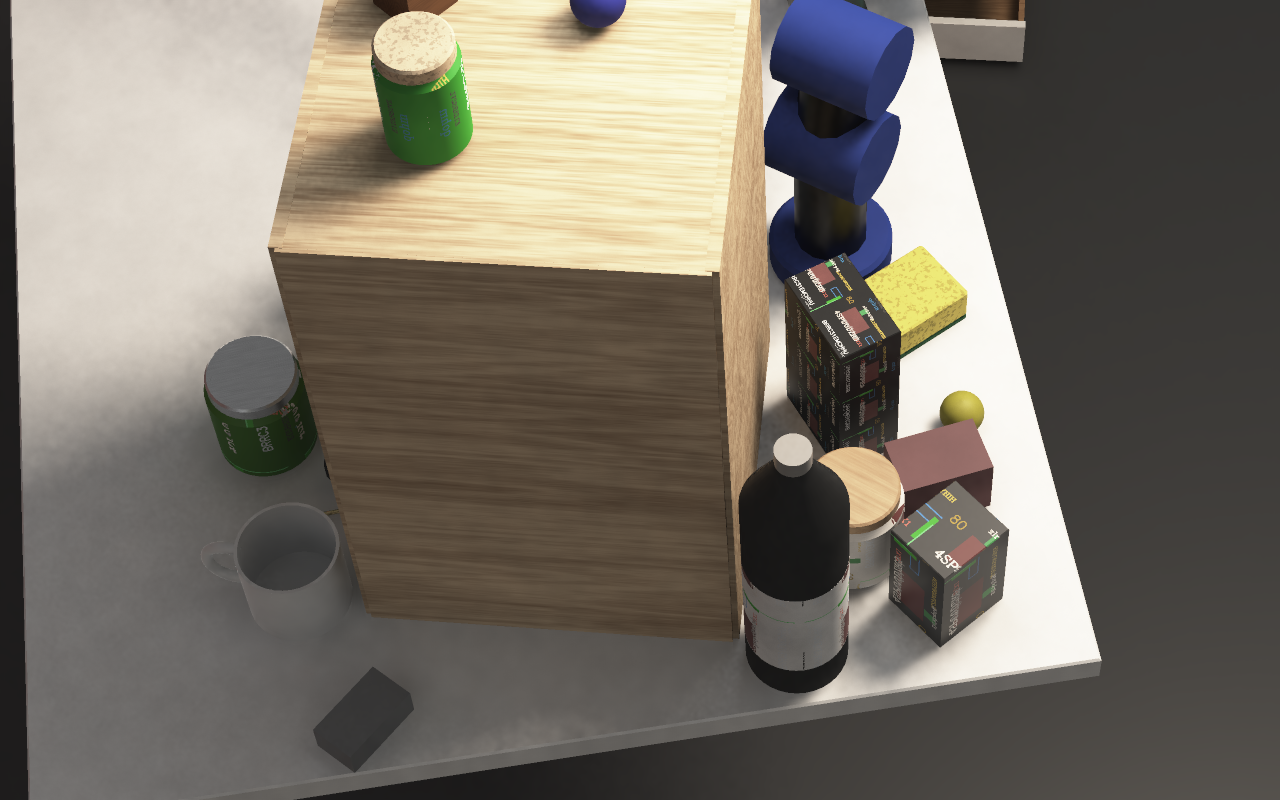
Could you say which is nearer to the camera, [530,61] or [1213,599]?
[530,61]

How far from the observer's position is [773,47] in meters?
2.442

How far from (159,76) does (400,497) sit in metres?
0.728

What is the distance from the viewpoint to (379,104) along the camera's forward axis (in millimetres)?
2047

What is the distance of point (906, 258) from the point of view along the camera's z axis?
2614mm

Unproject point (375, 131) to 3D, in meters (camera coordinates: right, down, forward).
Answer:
(-0.195, -0.198, 2.101)

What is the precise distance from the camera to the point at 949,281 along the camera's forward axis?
2.597 m

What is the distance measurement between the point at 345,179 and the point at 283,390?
0.451 meters

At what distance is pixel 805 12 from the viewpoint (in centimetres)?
243.4

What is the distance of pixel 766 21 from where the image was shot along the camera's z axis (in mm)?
2839

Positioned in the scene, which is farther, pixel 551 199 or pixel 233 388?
pixel 233 388

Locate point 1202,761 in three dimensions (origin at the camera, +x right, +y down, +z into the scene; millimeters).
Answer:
(670, 431, 3390)

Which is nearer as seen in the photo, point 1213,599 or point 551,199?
point 551,199

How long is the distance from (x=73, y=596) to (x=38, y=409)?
20.8 centimetres

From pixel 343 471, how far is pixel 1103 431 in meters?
1.610

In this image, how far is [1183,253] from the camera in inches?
150.05

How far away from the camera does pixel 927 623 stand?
7.942 feet

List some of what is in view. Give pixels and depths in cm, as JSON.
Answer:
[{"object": "jar", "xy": [259, 406], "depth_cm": 248.1}, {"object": "block", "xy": [941, 463], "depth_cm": 246.0}]
